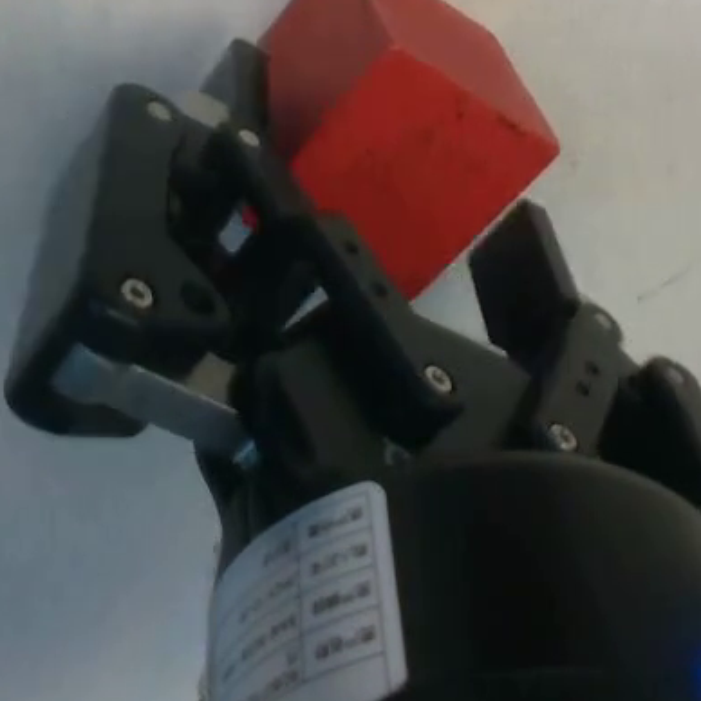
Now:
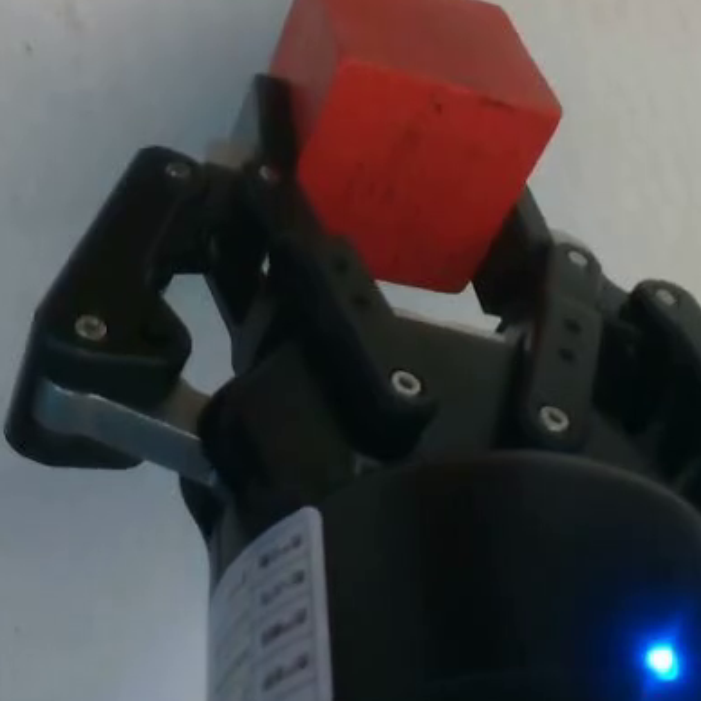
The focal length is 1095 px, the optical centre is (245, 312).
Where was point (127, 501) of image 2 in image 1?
[88, 584]
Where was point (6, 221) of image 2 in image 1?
out of view
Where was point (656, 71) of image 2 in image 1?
out of view
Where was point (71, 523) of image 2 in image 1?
[13, 610]
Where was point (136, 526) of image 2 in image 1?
[96, 614]
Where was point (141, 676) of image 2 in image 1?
out of view
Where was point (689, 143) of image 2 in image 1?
out of view
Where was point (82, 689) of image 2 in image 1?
out of view
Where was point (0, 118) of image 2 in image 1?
out of view
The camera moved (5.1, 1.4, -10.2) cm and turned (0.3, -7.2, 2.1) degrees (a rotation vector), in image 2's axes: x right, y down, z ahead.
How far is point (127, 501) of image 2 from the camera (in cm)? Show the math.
In image 1: (88, 584)
Lens distortion: small
With the camera's turn undone = (88, 584) rotated by (-0.3, 7.2, -2.1) degrees = (237, 591)
Disparity in x = 237 − 127 = 110 px
Pixels from centre = 237 − 245 = -8 px
Depth = (focal length × move right − pixels from centre × move ahead) / disparity = (1095 × 5.1 − (-8) × (-10.2)) / 110 = (5584.5 − 81.6) / 110 = 5502.9 / 110 = 50.0 cm
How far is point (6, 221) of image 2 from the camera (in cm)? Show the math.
In image 1: out of view, so can't triangulate
Estimated depth ≈ 38.8 cm
